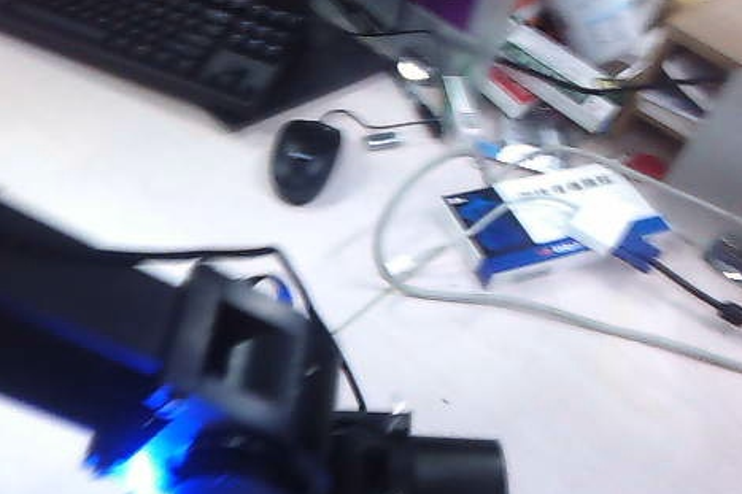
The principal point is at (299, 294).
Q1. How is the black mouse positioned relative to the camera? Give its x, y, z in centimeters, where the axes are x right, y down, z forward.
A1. 0.7, -13.4, 65.5

